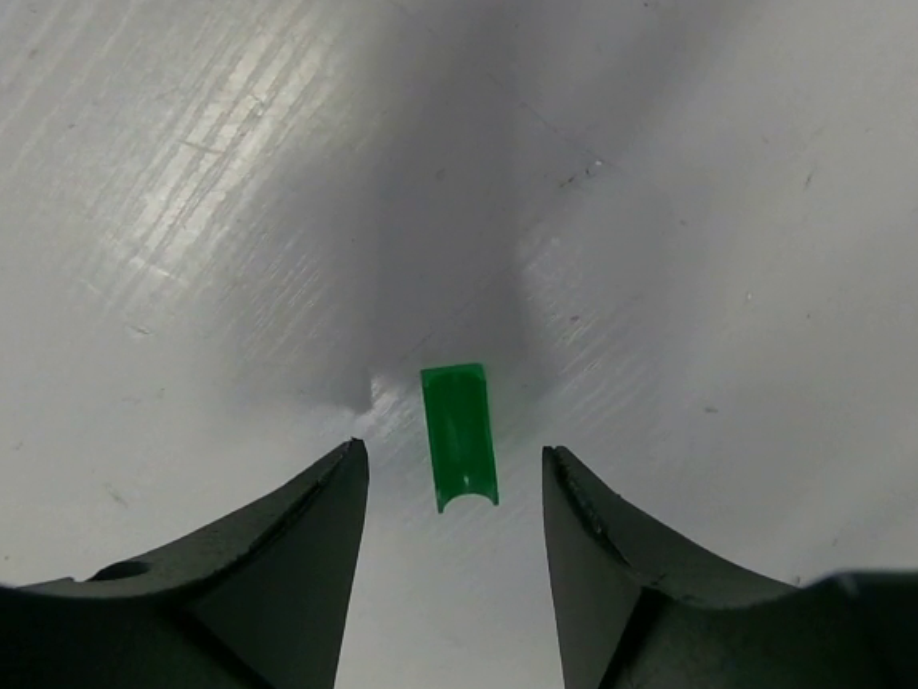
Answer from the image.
Would a 32 mm slot accommodate the single dark green brick widthwise? Yes.
From the camera, how far is the white worktop? Use mm. Just the number. 153
Between the white worktop at (738, 234) and the single dark green brick at (458, 434), how far is it? Use mm. Just the number. 85
How long does the single dark green brick measure from end to end? Use mm. Just the number. 33
